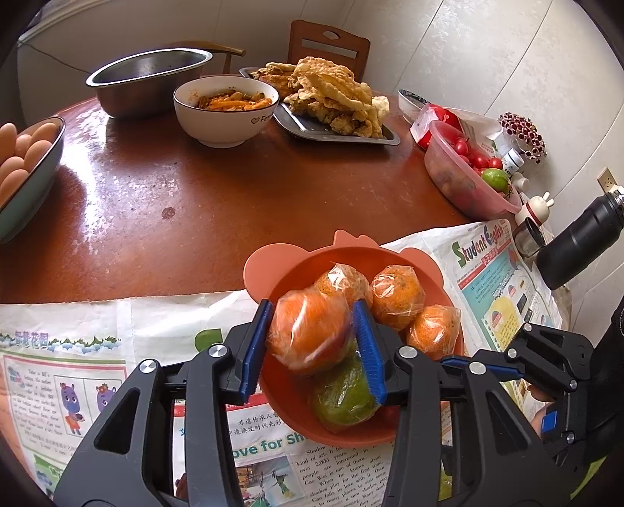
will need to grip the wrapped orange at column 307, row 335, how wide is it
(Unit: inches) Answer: 1.5 inches.
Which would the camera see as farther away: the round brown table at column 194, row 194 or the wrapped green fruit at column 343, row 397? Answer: The round brown table.
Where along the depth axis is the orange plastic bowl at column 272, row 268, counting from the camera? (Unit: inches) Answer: 5.6 inches.
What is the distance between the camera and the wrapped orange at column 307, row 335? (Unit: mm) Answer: 98 millimeters.
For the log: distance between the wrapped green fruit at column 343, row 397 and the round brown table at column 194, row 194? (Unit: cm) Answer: 18.9 centimeters.
